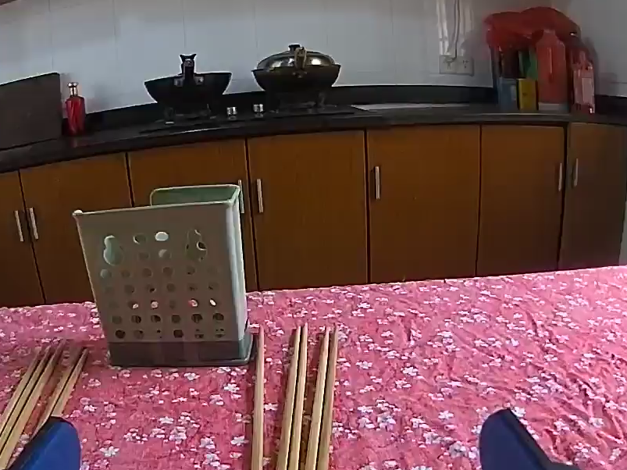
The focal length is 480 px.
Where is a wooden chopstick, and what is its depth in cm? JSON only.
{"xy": [331, 370], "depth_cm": 38.7}
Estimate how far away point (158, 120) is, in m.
1.879
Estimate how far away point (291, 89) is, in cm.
161.7
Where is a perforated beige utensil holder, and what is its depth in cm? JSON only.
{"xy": [162, 264], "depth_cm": 37.7}
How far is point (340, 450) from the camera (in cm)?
30.2
